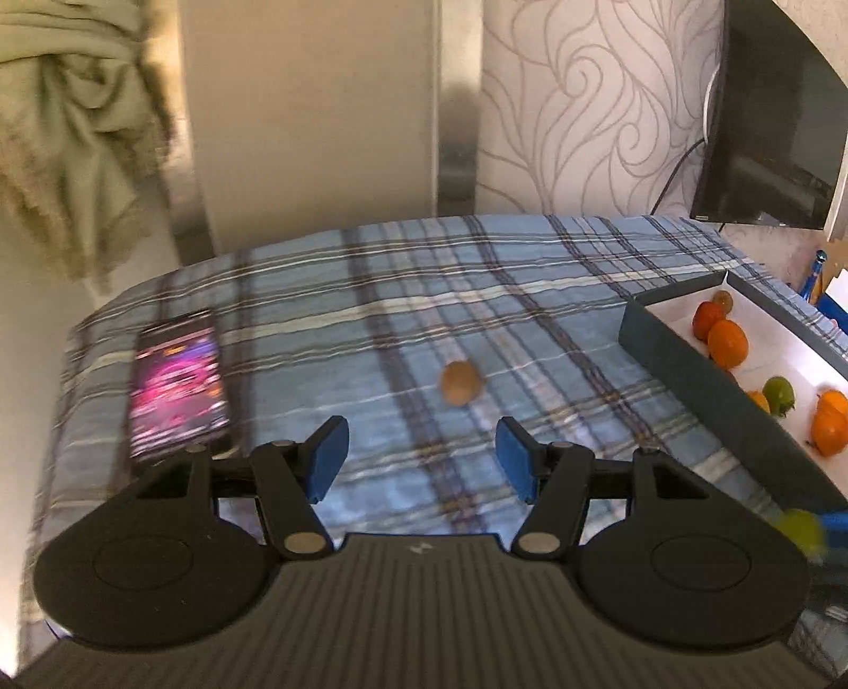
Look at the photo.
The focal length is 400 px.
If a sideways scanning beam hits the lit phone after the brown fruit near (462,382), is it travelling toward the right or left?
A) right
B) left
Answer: B
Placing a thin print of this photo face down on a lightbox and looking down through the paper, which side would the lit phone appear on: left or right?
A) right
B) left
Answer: A
